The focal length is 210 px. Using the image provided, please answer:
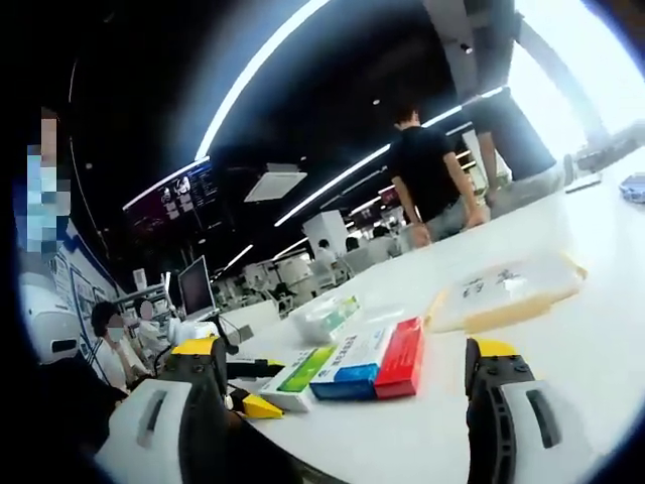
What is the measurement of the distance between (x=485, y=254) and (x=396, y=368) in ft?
1.534

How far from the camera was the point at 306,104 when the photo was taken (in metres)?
2.354

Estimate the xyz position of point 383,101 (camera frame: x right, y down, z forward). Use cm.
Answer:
(68.4, -228.4, 276.9)

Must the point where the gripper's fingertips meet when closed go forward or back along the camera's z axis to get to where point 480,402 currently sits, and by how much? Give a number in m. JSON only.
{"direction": "back", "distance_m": 0.077}

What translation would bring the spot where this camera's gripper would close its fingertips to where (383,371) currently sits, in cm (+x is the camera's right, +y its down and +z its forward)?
(3.4, 7.8, 6.7)

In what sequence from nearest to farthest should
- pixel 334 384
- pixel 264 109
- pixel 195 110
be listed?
pixel 334 384, pixel 195 110, pixel 264 109

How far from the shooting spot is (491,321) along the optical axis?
205 millimetres

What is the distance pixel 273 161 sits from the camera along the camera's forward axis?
321.5 centimetres

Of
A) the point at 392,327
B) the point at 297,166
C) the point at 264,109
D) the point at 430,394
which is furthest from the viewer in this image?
the point at 297,166

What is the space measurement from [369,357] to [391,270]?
728 millimetres

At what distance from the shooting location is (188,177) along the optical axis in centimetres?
78.2

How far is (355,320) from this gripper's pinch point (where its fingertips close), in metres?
0.371

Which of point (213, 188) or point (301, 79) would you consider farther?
point (301, 79)

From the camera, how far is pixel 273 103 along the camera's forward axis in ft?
6.872

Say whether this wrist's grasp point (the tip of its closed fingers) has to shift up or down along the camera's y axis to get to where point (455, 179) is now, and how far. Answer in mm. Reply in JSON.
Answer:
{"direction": "up", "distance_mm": 421}

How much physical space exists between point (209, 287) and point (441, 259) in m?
0.928

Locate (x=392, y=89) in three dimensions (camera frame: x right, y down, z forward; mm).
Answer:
(793, -2373, 2531)

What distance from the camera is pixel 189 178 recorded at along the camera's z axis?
78.5 cm

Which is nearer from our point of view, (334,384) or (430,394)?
(430,394)

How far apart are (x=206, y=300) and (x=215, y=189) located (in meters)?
0.510

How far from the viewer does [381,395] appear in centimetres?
17.6

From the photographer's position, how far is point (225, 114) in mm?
1487

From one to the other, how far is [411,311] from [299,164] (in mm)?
3713

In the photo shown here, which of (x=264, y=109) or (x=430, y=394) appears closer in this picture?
(x=430, y=394)

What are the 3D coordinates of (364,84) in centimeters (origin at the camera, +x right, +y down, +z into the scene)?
(33.1, -221.8, 230.5)

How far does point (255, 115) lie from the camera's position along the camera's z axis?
2149 mm

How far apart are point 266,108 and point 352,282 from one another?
2.367m
